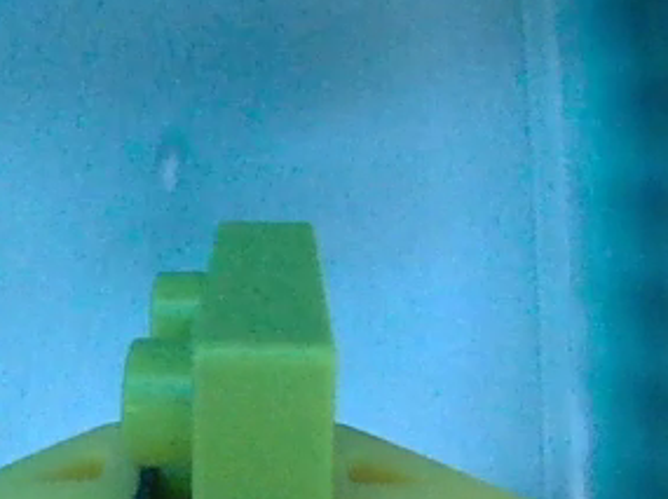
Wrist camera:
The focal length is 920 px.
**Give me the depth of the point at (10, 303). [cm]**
14.9 cm

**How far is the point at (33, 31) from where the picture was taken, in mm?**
141 mm

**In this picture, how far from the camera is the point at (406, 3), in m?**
0.147 m

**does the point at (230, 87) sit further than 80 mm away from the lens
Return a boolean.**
True

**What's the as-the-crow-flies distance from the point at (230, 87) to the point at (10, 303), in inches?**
2.0 in

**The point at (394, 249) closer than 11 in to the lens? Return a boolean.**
True

